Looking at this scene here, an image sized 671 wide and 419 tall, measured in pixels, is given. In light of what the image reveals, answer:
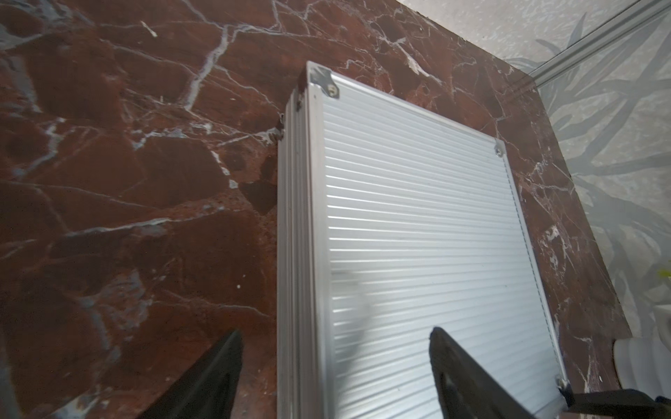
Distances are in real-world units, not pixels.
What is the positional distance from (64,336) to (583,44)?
850mm

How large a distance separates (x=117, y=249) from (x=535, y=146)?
0.603 metres

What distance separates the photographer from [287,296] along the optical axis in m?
0.135

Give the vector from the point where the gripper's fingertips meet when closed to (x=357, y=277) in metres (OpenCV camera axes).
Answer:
(0.011, -0.018, 0.021)

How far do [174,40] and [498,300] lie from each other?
0.284m

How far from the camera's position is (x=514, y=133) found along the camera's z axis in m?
0.413

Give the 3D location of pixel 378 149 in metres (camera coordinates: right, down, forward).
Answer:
(0.027, -0.033, 0.144)

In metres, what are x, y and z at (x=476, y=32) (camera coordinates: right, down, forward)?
(0.271, -0.312, 0.446)

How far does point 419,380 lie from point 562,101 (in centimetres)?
73.2

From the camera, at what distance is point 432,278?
0.459 ft

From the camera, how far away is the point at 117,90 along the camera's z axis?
5.49 inches

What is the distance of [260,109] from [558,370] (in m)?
0.299

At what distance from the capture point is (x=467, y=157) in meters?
0.191

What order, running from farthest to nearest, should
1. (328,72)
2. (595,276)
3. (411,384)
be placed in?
(595,276)
(328,72)
(411,384)

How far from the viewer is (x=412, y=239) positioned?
14.0cm

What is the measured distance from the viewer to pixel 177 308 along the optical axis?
0.127 meters

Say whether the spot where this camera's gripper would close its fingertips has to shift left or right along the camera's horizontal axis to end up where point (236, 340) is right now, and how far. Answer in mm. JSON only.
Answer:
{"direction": "left", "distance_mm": 38}

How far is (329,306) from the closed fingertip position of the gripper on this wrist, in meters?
0.013

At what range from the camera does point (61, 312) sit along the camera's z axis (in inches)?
4.19

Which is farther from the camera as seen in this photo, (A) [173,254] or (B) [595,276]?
(B) [595,276]

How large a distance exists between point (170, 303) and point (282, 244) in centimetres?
6.5

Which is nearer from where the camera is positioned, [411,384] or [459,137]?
[411,384]

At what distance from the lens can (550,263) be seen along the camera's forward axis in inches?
13.81

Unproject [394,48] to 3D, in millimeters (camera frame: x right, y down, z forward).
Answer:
(77, -188, 295)

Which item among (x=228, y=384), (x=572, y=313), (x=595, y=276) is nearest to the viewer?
(x=228, y=384)

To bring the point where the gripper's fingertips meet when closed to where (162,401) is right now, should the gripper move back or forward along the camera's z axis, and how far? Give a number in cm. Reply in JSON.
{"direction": "back", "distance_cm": 3.3}

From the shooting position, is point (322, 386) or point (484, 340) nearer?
point (322, 386)
